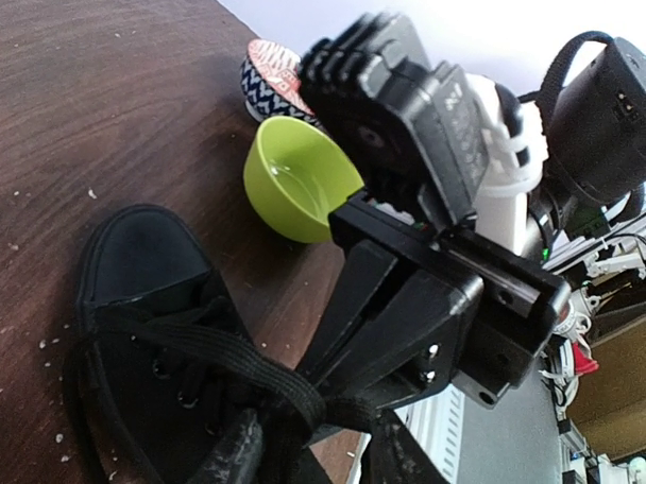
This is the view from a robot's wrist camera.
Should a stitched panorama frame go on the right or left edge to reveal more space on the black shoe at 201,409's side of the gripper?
left
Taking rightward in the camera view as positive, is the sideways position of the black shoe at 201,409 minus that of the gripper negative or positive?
negative
